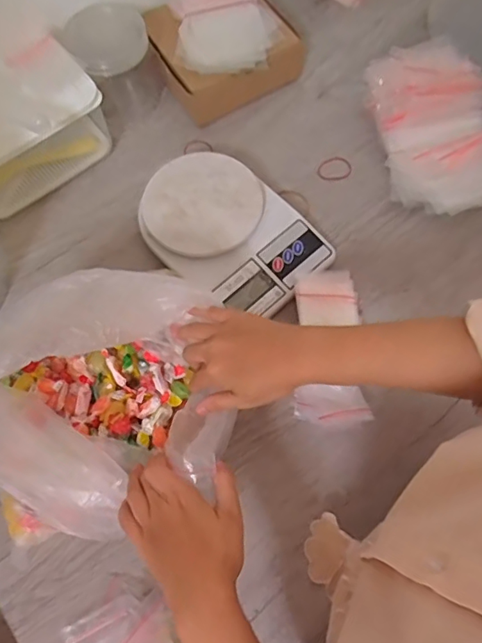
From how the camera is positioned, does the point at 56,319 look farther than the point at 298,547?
No

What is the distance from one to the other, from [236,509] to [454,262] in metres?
0.374

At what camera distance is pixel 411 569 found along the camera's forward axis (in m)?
0.256

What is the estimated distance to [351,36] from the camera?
69.9 centimetres

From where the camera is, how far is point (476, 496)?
0.265 meters

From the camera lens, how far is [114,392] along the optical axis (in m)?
0.493

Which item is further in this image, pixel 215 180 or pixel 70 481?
pixel 215 180

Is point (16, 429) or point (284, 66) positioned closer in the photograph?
point (16, 429)

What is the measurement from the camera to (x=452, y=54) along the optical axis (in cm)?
58.0

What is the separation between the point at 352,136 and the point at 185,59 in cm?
22.1

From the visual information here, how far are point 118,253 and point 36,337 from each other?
0.215m

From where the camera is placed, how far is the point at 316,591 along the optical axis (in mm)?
440

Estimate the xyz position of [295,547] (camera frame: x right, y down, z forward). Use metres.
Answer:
(0.051, 0.212, 0.464)

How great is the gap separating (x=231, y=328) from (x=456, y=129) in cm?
37.8

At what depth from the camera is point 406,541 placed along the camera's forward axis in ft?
0.914

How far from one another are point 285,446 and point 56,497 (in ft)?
0.703

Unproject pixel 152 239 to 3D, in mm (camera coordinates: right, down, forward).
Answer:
(-98, -90, 556)

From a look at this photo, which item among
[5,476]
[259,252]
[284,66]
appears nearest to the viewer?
[5,476]

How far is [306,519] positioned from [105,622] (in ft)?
0.658

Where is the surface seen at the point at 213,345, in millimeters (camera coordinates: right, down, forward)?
(-23, 20, 414)

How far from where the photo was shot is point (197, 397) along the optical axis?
46.2cm

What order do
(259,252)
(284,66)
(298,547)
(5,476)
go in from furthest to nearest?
(284,66) → (259,252) → (298,547) → (5,476)

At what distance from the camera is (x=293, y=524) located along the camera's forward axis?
0.471 m
